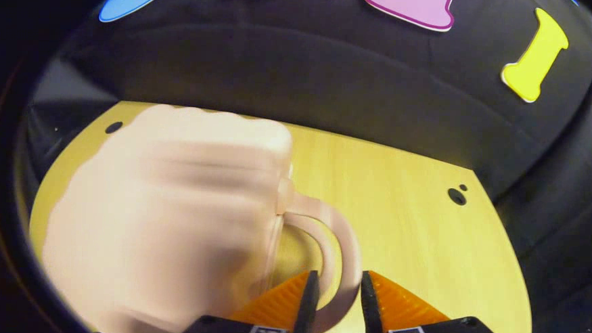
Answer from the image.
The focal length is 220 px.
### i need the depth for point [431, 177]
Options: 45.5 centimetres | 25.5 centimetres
45.5 centimetres

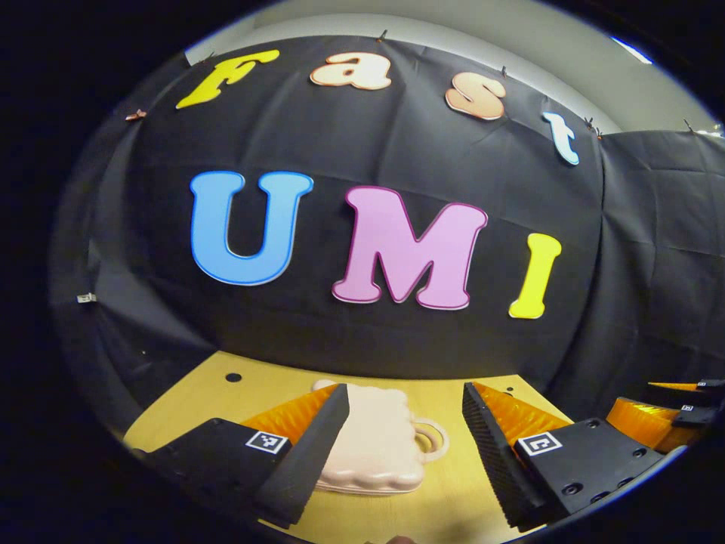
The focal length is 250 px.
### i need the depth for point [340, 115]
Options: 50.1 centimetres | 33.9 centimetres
50.1 centimetres

